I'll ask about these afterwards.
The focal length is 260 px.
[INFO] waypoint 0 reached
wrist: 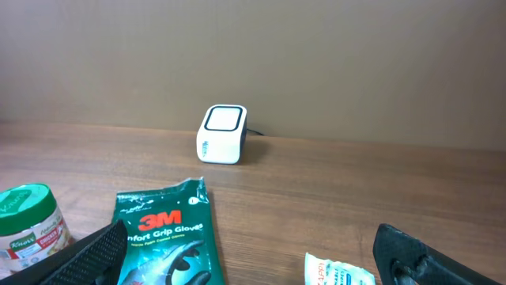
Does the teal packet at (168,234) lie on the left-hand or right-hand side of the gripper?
Left
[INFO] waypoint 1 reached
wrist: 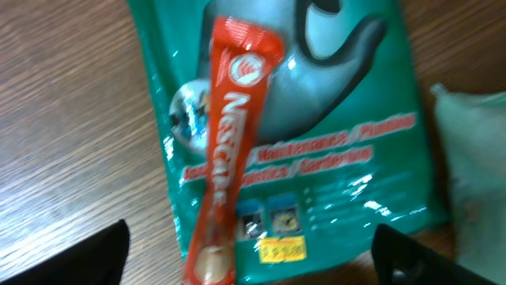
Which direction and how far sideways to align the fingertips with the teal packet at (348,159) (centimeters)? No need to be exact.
5 centimeters to the right
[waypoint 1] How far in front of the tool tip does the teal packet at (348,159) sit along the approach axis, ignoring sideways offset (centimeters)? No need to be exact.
Around 4 centimeters
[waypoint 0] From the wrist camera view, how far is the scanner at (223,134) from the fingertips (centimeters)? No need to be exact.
Around 42 centimeters
